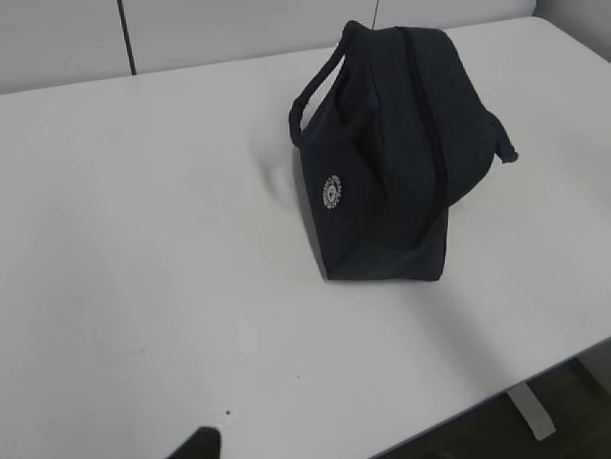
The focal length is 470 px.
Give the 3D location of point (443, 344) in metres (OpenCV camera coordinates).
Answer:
(0.121, 0.115, 0.415)

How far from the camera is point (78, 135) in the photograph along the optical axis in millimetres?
547

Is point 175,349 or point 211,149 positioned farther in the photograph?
point 211,149

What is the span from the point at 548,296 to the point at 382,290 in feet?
0.537

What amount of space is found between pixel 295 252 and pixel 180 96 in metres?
0.286

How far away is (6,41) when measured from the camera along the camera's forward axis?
1.757ft

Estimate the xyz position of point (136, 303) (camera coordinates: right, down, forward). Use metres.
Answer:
(-0.149, 0.079, 0.416)

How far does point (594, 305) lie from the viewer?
45.9 cm

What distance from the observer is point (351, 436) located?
358 mm

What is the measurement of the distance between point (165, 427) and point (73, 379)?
86 millimetres

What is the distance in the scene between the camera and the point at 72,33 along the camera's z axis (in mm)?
563

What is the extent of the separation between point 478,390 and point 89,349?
1.056 feet

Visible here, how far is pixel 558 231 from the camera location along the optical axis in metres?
0.520

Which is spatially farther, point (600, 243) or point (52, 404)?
point (600, 243)

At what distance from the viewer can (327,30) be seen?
0.709 meters

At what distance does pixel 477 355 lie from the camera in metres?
0.412
